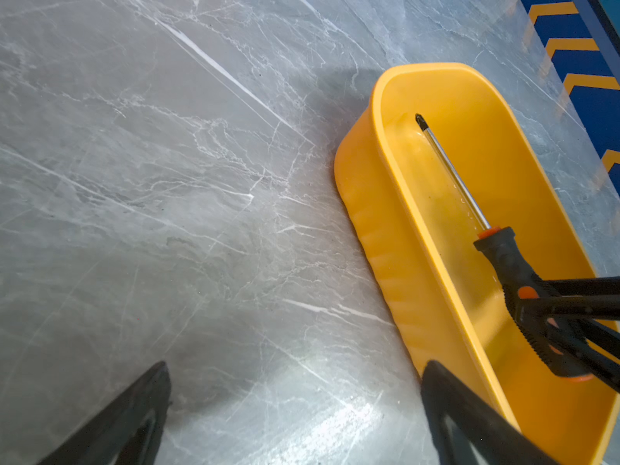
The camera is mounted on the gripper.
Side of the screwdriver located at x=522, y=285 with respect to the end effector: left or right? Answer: Right.
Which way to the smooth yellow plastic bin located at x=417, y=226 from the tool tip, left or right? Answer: Right.
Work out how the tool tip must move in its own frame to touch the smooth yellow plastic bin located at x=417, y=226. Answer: 6.3 cm to the right, 2.7 cm up, 6.0 cm forward.
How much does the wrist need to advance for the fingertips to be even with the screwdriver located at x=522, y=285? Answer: Approx. 7.8 cm.
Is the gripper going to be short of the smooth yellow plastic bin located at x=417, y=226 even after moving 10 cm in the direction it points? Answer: Nope.
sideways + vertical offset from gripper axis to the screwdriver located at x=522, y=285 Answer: 15.2 cm to the right, 2.3 cm down.
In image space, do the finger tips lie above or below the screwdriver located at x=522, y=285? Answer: Below.
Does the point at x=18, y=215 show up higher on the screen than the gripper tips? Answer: Yep.
